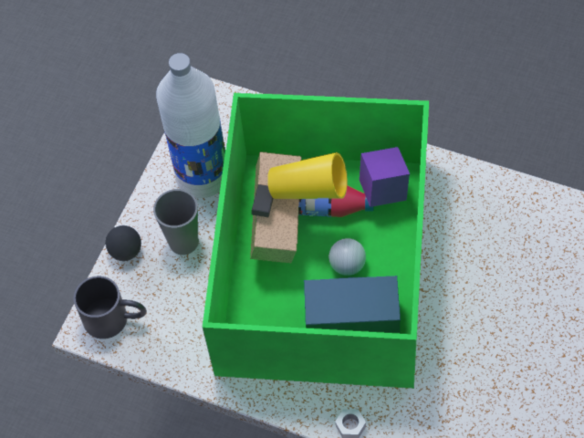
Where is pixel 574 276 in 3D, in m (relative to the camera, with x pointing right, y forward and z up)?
(0.434, 2.228, -0.088)

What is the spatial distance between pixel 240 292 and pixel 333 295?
6.79 inches

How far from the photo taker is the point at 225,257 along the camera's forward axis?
7.159 ft

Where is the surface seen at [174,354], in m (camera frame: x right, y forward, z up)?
(-0.178, 2.198, -0.206)

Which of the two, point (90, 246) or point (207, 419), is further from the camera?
point (90, 246)

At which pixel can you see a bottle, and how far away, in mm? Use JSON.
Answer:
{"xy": [192, 127], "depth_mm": 2157}

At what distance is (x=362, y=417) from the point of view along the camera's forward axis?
6.919 ft

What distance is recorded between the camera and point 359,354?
2.061 metres

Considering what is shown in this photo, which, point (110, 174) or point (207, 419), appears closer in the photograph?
point (207, 419)

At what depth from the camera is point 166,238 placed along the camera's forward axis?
7.370ft

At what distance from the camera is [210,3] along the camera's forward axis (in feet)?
10.822

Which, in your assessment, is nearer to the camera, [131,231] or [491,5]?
[131,231]

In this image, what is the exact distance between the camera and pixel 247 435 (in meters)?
2.770

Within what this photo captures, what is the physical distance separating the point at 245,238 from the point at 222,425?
618 mm

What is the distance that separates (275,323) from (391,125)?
0.357 m

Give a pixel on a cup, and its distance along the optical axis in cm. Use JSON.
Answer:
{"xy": [178, 220], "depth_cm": 228.2}

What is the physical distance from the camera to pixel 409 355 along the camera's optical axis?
2.049 meters

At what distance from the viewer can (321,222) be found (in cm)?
229.6

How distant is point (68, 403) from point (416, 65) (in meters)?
1.057
